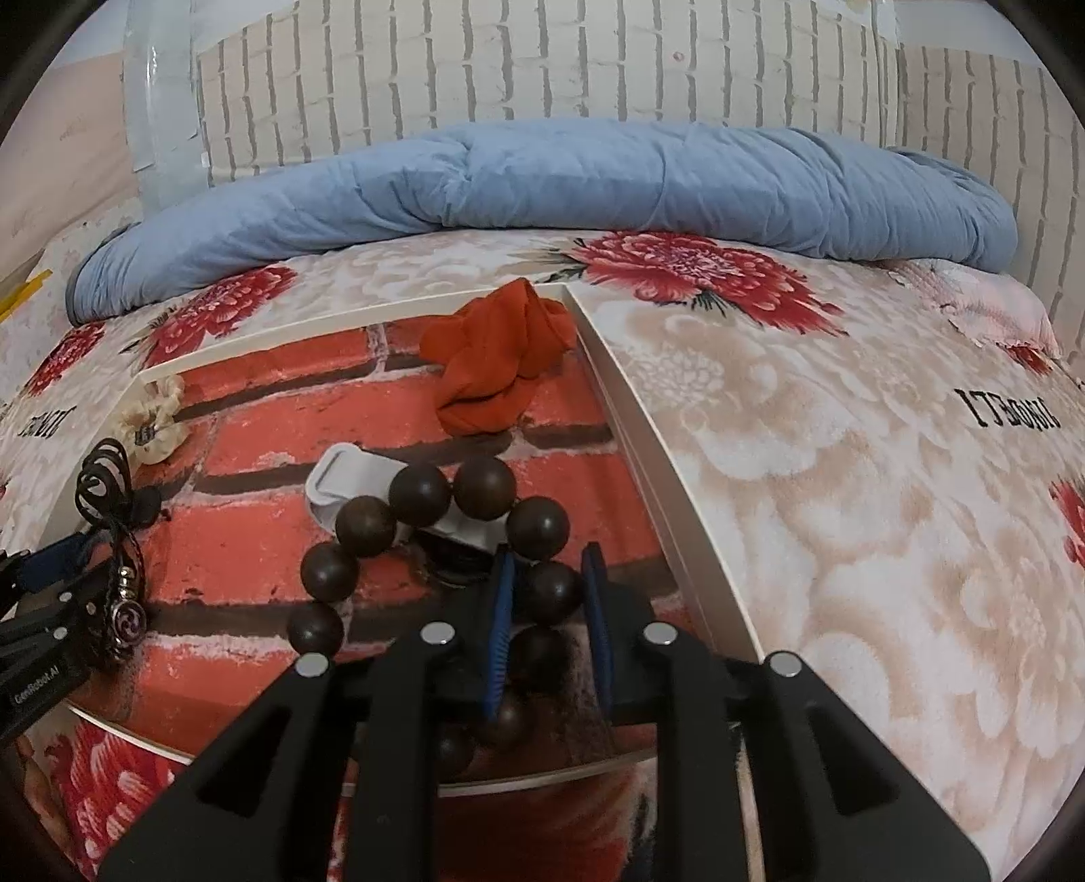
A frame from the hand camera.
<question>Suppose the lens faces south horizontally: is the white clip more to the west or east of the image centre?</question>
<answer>East</answer>
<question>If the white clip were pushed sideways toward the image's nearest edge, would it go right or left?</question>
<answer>Left</answer>
